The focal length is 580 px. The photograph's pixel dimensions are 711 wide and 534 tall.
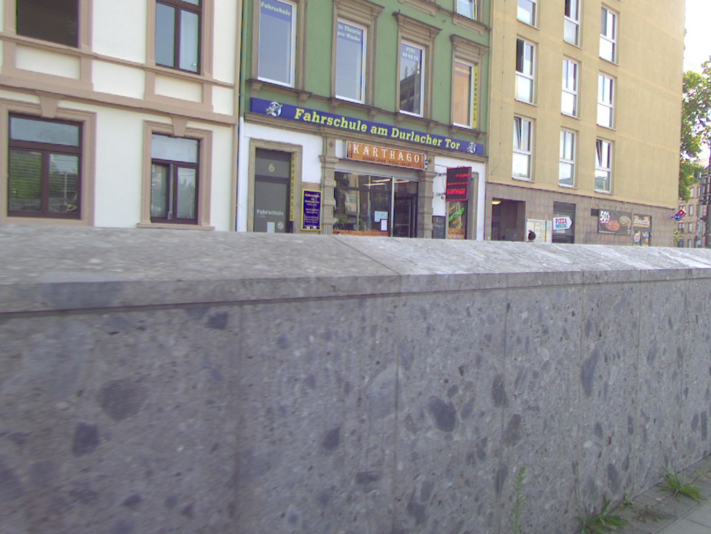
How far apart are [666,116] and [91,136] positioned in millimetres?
26192

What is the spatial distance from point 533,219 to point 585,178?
3.82 m

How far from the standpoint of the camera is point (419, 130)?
17.3 metres

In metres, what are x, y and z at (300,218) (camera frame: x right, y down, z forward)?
(-1.39, -1.20, 15.03)

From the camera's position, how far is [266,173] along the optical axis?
47.7 feet

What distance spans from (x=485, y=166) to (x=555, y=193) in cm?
426

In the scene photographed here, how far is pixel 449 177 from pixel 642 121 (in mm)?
13752

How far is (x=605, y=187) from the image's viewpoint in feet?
80.3

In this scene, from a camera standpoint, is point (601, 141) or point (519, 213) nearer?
point (519, 213)

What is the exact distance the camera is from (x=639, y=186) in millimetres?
26157

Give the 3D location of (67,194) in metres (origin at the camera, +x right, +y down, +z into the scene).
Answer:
(-5.73, -1.40, 11.79)

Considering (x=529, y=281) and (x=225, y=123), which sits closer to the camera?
(x=529, y=281)

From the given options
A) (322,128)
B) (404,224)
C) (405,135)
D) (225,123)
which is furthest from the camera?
(404,224)

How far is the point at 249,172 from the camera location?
14072 mm

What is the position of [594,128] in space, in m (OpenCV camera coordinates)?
(9.83, -5.49, 23.47)

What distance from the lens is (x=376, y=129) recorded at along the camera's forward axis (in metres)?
16.3

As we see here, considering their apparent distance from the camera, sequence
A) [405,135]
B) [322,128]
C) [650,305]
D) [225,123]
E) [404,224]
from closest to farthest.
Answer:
[650,305], [225,123], [322,128], [405,135], [404,224]

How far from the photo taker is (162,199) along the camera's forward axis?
43.4 ft

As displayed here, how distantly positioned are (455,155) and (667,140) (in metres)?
15.4

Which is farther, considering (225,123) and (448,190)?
(448,190)

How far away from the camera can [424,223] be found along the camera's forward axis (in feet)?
58.4

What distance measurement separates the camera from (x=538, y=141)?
21091 mm

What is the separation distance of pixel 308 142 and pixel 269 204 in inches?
74.7
